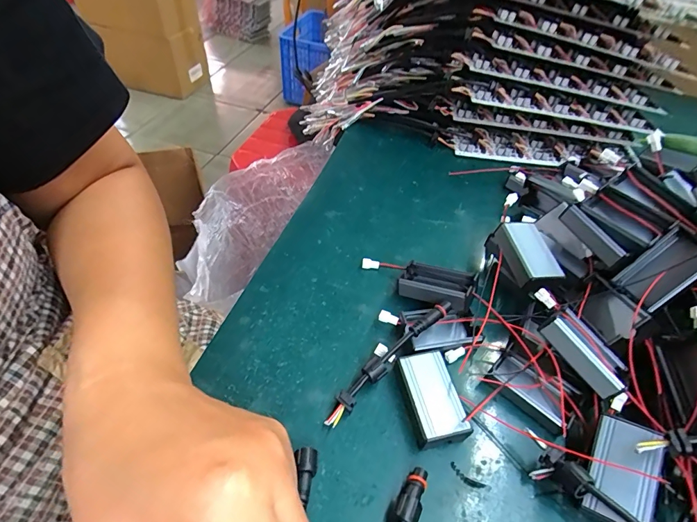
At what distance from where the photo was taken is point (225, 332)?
266mm

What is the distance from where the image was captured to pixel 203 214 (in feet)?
2.036

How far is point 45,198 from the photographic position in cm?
24.6

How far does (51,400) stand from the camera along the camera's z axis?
244mm

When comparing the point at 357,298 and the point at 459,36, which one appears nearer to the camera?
the point at 357,298

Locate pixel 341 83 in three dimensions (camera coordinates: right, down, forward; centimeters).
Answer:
(-0.9, -22.6, 50.1)

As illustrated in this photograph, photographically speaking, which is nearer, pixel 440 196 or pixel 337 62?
pixel 440 196

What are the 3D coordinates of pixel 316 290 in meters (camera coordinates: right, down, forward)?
(-0.024, 0.022, 0.298)

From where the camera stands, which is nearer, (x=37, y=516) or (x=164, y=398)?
(x=164, y=398)

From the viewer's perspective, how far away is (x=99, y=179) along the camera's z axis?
0.892ft

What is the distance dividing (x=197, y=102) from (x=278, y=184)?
1596 millimetres

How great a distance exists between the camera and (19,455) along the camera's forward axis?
22.3 cm

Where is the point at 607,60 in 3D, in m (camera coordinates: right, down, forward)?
(0.263, -0.203, 0.399)

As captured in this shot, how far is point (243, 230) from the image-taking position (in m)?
0.685

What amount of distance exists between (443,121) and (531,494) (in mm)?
372

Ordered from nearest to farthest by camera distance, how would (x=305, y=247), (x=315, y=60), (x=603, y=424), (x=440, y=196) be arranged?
(x=603, y=424) < (x=305, y=247) < (x=440, y=196) < (x=315, y=60)

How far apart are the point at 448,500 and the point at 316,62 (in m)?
1.962

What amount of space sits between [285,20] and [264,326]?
2.777 meters

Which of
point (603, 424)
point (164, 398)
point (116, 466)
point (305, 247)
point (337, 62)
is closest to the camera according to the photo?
point (116, 466)

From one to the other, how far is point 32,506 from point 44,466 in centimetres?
1.9

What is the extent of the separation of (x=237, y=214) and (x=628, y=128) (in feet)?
1.821

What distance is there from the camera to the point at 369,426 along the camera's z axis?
0.233 metres

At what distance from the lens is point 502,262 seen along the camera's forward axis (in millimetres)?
299
